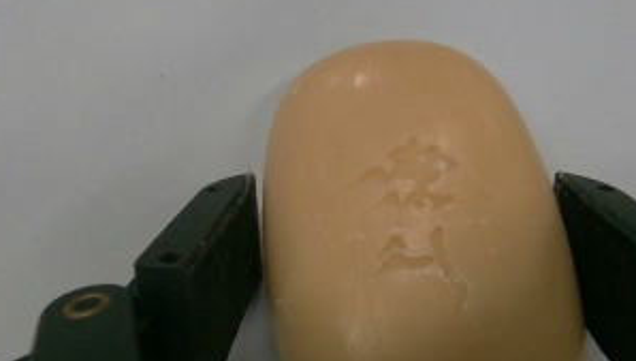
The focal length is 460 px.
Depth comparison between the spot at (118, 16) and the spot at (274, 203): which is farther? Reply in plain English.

That's the spot at (118, 16).

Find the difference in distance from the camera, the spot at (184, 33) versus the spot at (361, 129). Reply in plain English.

52mm.

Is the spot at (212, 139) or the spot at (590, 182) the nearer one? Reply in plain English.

The spot at (590, 182) is nearer the lens.

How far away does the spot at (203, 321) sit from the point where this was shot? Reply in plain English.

It's 70mm away.

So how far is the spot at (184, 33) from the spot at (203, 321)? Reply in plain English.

I get 90mm.

